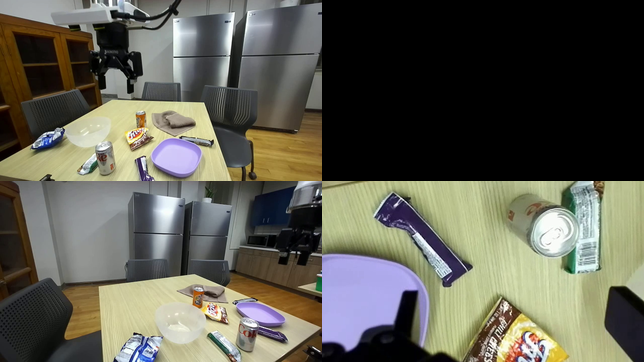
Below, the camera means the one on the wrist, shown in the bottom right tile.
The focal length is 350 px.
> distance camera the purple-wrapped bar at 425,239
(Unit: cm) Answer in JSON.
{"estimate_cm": 43.3}
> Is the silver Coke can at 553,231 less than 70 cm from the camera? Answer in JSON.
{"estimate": true}
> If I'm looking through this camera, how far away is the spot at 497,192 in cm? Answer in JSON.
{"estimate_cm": 45.6}
